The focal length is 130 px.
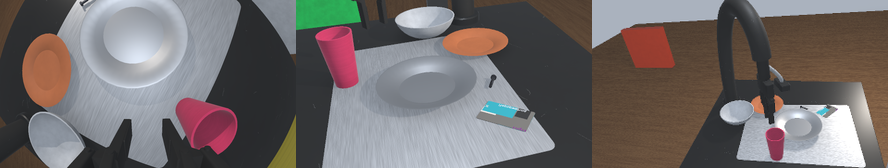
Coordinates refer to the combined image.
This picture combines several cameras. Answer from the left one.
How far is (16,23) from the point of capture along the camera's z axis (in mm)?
200

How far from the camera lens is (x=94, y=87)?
0.752ft

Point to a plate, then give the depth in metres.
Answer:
[133,40], 0.221 metres

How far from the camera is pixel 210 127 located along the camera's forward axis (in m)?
0.184

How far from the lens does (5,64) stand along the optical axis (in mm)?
208

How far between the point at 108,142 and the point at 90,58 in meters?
0.170

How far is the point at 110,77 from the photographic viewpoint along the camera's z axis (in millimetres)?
212

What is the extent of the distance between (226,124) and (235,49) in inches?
7.08

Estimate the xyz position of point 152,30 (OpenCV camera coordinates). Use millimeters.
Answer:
(8, -96, 221)

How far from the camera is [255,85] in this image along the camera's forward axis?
0.247m

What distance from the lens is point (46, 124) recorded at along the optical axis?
0.218 m

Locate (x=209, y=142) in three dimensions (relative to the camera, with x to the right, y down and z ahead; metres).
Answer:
(0.089, 0.085, 0.160)

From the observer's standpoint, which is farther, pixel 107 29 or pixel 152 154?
pixel 152 154

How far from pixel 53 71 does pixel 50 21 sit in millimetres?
121

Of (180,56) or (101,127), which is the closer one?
(180,56)

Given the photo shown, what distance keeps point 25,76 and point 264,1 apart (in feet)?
2.890

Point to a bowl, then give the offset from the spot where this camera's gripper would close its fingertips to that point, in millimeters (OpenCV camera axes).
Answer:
[55, 139], offset (-220, 86, 99)

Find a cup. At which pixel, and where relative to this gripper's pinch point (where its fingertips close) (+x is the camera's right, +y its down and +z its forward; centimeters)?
(210, 127), offset (10.2, 2.4, 5.1)

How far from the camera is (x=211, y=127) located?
18.2 cm
